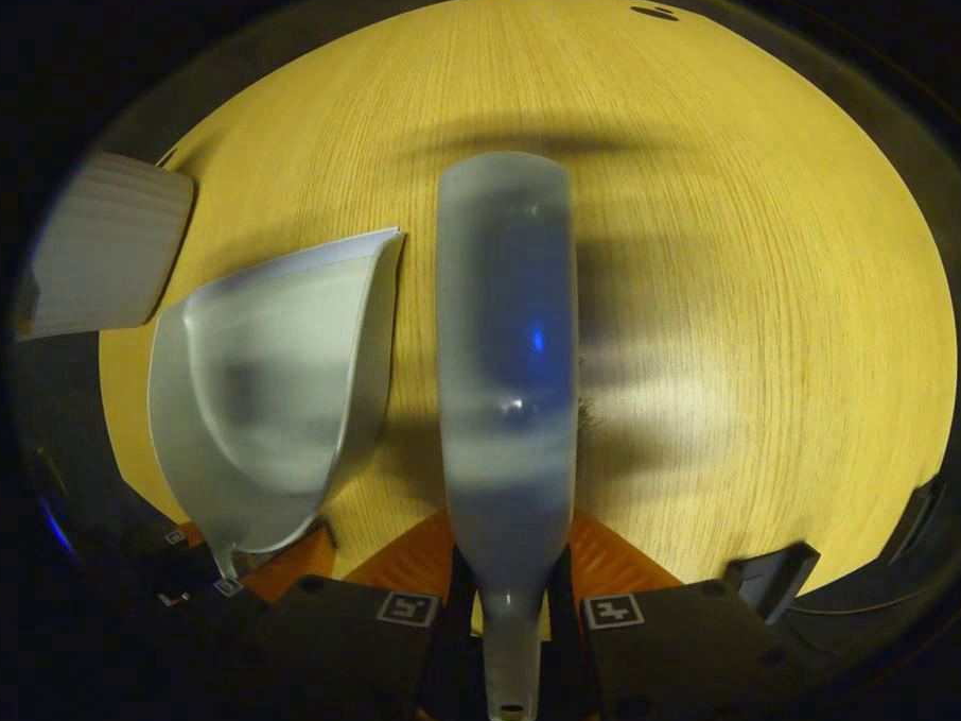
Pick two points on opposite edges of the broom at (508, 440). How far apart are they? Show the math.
Real span ≈ 3.9 cm
Endpoints: (441, 442), (576, 439)
Apparent span = √((576 − 441)² + (442 − 439)²) = 135 px
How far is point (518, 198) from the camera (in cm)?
8.3
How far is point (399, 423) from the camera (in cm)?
14.1
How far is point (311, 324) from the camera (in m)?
0.137
